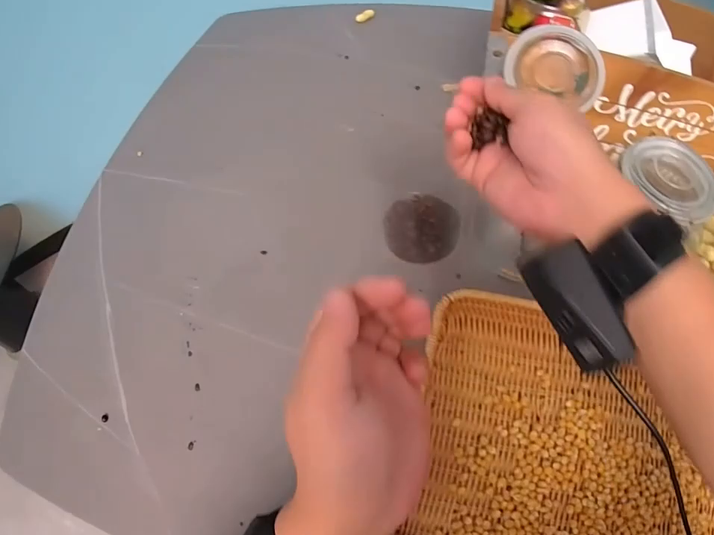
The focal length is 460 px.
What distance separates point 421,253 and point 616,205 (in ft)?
0.83

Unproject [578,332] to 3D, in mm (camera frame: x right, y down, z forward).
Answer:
(107, 31, 203)

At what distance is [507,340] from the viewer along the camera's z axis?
0.40m

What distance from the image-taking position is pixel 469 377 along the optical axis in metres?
0.39

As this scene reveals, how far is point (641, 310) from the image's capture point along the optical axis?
0.20 metres

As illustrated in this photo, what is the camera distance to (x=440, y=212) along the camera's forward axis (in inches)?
18.57

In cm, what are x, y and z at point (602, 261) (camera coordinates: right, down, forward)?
(12.4, -0.6, 21.2)

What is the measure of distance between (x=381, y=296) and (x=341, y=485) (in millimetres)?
93

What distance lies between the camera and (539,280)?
205mm

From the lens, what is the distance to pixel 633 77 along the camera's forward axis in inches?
14.16

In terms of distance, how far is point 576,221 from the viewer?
0.23 meters

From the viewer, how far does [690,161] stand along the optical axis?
1.036 feet

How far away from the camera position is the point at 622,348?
19.3 cm

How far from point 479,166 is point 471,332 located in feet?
0.59

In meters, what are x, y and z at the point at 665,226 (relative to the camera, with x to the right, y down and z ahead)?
(0.156, -0.026, 0.197)
